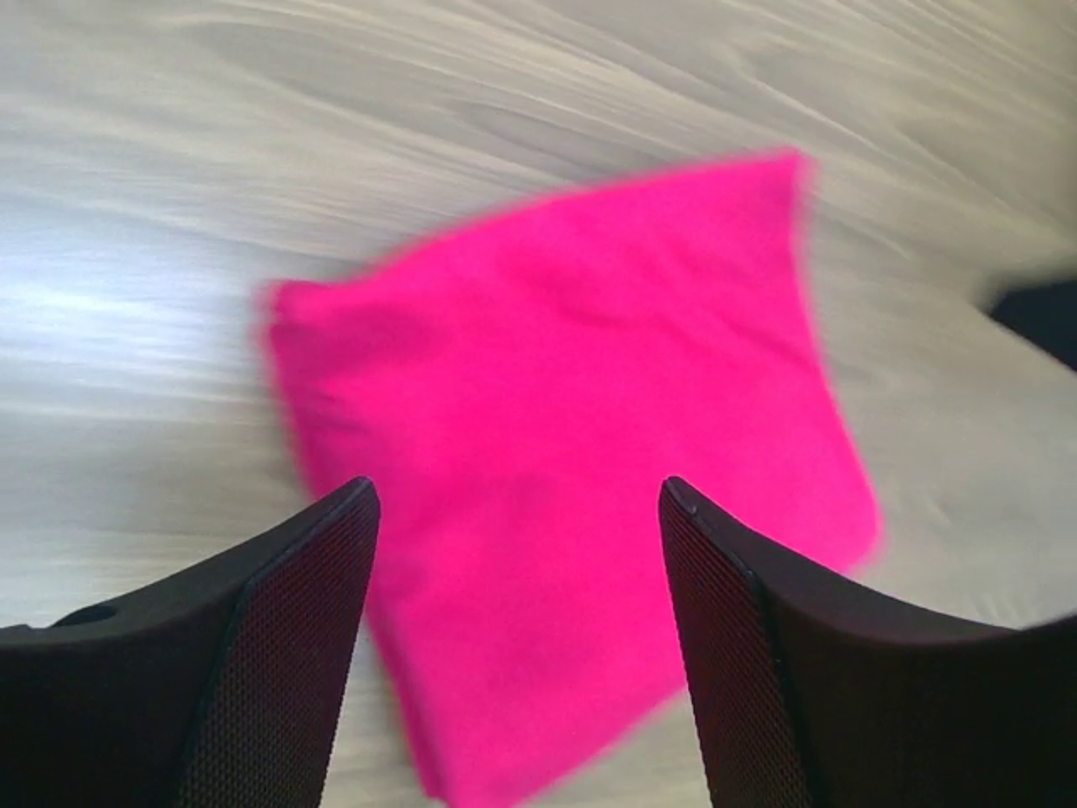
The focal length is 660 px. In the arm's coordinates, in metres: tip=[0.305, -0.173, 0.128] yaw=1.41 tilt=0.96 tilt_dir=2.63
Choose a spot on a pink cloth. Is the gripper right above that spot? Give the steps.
Pink cloth: at (584, 345)
Spot straight below the gripper: (404, 454)
Gap right in the picture ≈ 0.076 m
Gap up in the picture ≈ 0.043 m
Picture right, in the arm's axes = (cos(yaw), sin(yaw)) = (cos(1.41), sin(1.41)) = (0.160, 0.987)
Picture up, in the arm's axes = (-sin(yaw), cos(yaw)) = (-0.987, 0.160)
Move = gap right × picture right + gap up × picture up = 0.076 × (0.160, 0.987) + 0.043 × (-0.987, 0.160) = (-0.030, 0.082) m
Goal = tip + move = (0.305, -0.173) + (-0.030, 0.082) = (0.275, -0.091) m
Distance to move = √((-0.030)² + 0.082²) = 0.087 m
Lined up (within 0.02 m)? 0.087 ≥ 0.02, so no
